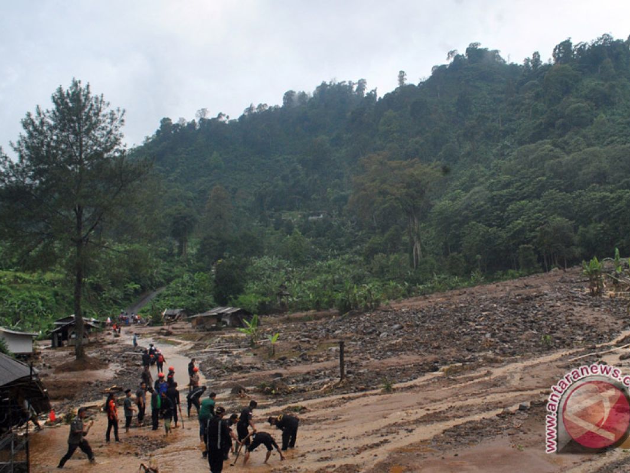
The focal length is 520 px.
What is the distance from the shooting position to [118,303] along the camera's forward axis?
182 feet

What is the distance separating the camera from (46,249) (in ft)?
76.3

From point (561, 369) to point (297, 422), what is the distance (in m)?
9.03

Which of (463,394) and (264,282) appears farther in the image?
(264,282)

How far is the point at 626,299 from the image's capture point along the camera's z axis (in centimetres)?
2671

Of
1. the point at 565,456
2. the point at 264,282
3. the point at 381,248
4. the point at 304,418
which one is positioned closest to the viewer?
the point at 565,456

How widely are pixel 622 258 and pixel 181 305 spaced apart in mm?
39264

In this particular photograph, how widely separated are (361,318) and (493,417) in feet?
71.4

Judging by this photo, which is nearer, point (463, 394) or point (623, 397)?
point (623, 397)

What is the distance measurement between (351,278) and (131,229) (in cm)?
3324

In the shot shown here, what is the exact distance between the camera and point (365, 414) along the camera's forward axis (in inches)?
497

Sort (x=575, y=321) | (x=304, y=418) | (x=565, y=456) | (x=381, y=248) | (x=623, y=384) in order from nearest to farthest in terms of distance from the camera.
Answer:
(x=565, y=456) → (x=623, y=384) → (x=304, y=418) → (x=575, y=321) → (x=381, y=248)

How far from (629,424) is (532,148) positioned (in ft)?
207

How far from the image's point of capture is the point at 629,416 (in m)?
10.2

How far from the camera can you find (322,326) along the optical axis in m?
32.6

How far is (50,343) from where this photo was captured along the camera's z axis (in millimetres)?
35773

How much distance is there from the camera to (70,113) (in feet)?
77.1

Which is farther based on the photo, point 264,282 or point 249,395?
point 264,282

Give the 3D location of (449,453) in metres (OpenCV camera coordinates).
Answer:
(2.39, 3.85, 9.35)

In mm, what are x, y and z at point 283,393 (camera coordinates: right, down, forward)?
(-964, 4826, 16107)

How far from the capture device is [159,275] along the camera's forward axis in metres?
63.8

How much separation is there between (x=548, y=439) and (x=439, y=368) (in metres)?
8.77

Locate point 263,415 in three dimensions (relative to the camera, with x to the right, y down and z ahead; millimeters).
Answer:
(-1322, 4557, 13293)
